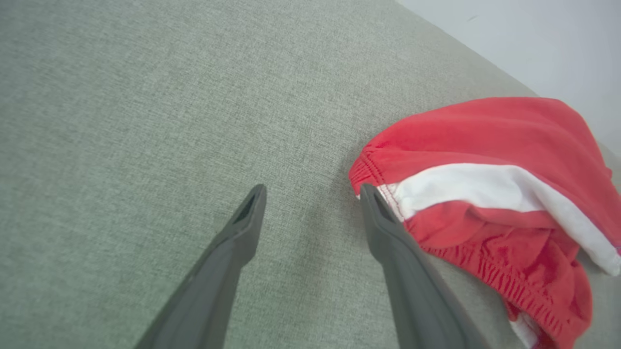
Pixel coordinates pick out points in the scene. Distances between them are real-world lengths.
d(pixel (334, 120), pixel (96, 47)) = 0.149 m.
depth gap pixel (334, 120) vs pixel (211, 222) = 0.045 m.
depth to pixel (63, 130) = 0.110 m.
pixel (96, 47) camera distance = 0.129 m.
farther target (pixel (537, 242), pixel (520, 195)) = Pixel (537, 242).
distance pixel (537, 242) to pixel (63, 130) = 0.297 m.
